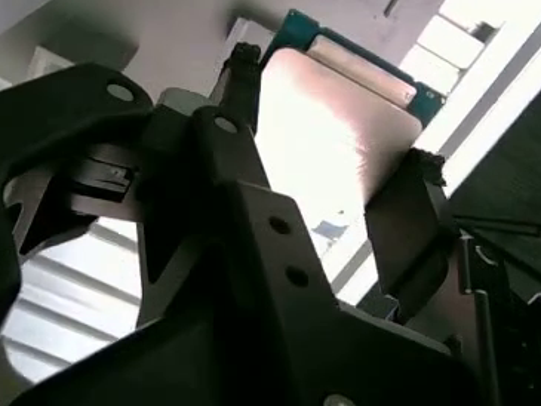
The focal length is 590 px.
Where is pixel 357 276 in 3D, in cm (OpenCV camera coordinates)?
(5.1, 4.2, 34.5)

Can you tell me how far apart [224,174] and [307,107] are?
0.053 m

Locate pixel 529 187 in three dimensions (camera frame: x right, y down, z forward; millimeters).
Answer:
(563, -34, 1260)

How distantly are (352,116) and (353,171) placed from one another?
0.055ft

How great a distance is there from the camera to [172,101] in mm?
117

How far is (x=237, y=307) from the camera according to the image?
0.254 feet

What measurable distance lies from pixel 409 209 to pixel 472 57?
15.8 centimetres

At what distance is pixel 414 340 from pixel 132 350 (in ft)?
0.137

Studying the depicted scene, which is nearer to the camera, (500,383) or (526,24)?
(500,383)

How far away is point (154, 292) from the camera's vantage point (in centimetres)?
10.1

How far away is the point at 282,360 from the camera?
67 millimetres

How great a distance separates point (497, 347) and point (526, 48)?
0.708 ft

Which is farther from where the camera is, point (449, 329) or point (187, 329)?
point (449, 329)

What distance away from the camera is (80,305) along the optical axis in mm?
373

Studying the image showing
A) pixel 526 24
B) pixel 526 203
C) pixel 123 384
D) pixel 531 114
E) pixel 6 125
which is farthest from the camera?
pixel 526 203

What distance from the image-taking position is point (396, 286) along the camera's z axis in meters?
0.133

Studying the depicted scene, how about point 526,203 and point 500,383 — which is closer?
point 500,383

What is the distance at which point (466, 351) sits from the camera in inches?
3.52

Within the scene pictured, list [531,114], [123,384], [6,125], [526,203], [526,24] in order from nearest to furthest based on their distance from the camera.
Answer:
1. [123,384]
2. [6,125]
3. [526,24]
4. [531,114]
5. [526,203]

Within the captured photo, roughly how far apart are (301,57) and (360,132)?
2.5 centimetres

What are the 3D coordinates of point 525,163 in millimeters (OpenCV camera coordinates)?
(541, -84, 1232)

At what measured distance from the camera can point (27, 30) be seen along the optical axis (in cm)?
26.7

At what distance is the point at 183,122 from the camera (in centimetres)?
11.2
